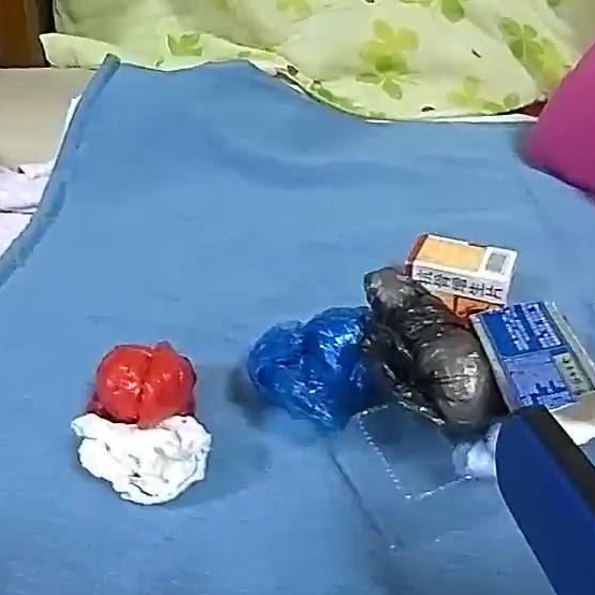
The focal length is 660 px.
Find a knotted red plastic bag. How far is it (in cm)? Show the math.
Pixel: (145, 383)
Opposite edges: (95, 385), (194, 385)
Span in pixels = 194 - 95 = 99 px
Actual span: about 5.9 cm
Depth = focal length * actual span / span in pixels = 660 * 5.9 / 99 = 39.3 cm
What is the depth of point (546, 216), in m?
0.606
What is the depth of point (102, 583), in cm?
31.3
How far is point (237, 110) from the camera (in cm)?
80.1
